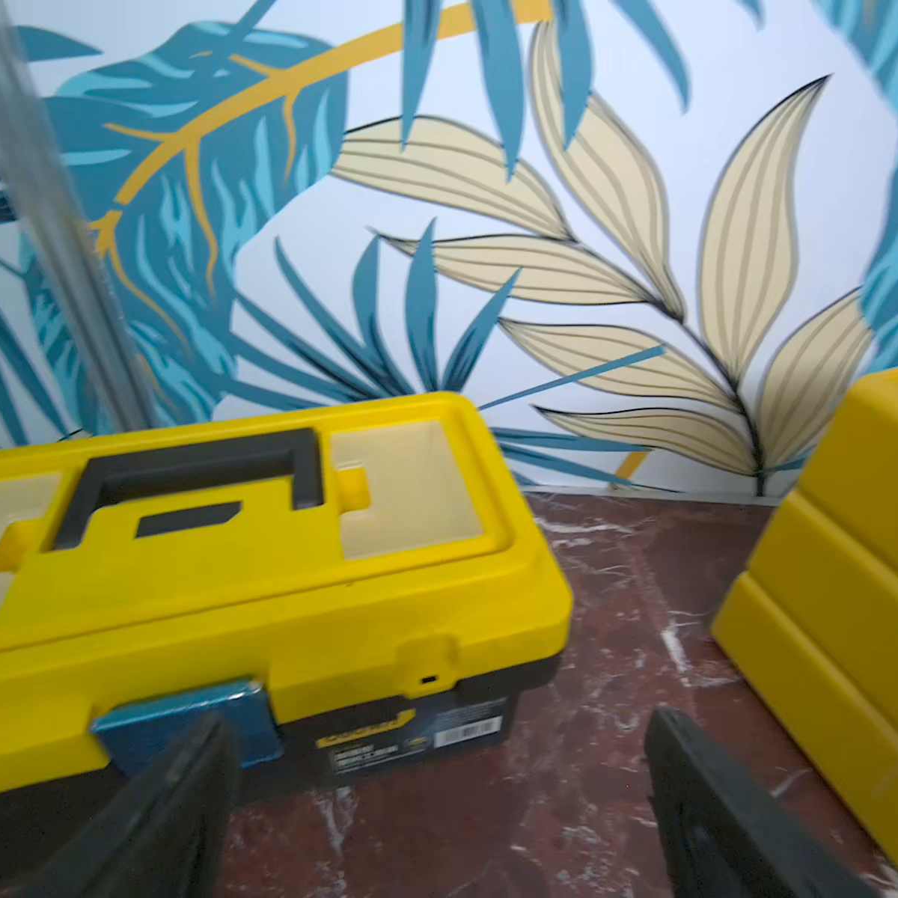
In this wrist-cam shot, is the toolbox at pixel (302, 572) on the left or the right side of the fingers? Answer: left
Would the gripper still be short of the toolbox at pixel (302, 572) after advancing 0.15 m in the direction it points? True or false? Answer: false
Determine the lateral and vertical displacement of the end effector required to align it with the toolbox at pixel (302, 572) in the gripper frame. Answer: 0.061 m left, 0.061 m down
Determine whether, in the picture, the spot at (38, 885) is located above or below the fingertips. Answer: below
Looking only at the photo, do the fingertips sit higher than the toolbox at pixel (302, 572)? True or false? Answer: false
